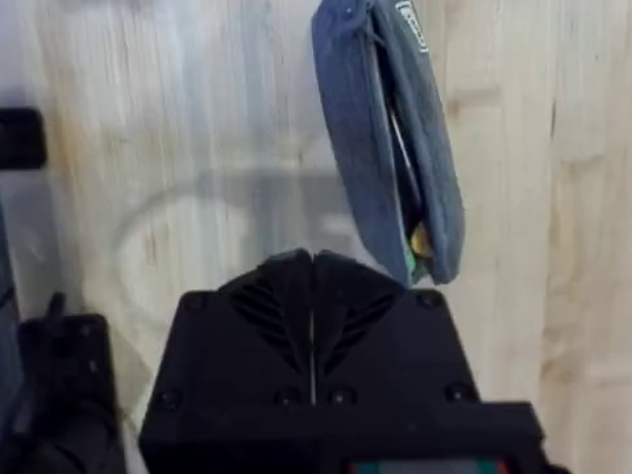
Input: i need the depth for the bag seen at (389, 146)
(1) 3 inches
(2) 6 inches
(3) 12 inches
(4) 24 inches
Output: (3)
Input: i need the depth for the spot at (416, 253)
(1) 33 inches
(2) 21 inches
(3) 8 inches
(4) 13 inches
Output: (4)
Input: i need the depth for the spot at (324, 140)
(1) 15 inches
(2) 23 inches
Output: (1)
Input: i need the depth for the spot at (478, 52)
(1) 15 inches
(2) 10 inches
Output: (1)
